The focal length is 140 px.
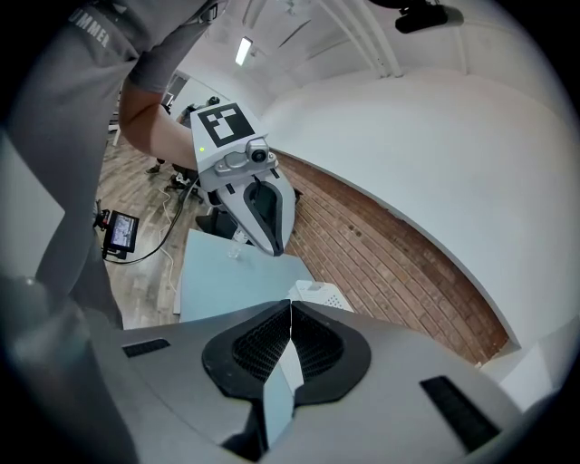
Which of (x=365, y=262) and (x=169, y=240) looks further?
(x=169, y=240)

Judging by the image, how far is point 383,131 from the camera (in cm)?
71.9

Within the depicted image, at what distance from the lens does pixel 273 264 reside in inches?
30.81

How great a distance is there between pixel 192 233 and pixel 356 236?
91.7 cm

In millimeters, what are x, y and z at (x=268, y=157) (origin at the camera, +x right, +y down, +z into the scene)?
(-28, -93, 155)

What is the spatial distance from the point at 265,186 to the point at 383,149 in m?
0.942

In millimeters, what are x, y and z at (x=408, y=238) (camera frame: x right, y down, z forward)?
(637, 33, 616)

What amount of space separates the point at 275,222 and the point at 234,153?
9.7 cm

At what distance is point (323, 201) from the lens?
1.101 m

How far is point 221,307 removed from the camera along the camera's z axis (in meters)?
0.396

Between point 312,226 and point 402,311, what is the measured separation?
0.841 meters

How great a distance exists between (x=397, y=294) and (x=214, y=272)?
87.7 cm

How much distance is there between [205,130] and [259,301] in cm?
56.5

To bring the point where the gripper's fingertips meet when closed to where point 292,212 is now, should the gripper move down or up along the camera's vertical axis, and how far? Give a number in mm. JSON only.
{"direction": "up", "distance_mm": 79}

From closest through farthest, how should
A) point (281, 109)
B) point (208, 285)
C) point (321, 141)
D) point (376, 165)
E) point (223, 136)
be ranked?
1. point (223, 136)
2. point (208, 285)
3. point (376, 165)
4. point (321, 141)
5. point (281, 109)

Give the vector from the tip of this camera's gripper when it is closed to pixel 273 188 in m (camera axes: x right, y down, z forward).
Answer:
(-0.016, -0.109, 0.065)

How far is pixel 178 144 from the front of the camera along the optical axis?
17.1 centimetres

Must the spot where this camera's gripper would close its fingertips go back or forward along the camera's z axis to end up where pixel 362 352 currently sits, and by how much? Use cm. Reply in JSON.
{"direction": "back", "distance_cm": 6.1}

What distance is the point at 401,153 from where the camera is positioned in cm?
61.3

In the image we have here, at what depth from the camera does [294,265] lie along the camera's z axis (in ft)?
3.084

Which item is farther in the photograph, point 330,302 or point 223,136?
point 330,302

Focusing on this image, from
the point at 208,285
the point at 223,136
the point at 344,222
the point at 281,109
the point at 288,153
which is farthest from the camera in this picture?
the point at 281,109

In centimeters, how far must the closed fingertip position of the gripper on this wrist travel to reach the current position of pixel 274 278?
61.6

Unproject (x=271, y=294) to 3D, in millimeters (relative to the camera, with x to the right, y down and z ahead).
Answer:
(-90, 279, 589)

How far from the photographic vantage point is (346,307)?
0.479 m

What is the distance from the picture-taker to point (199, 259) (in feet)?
1.564

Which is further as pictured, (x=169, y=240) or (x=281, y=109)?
(x=281, y=109)
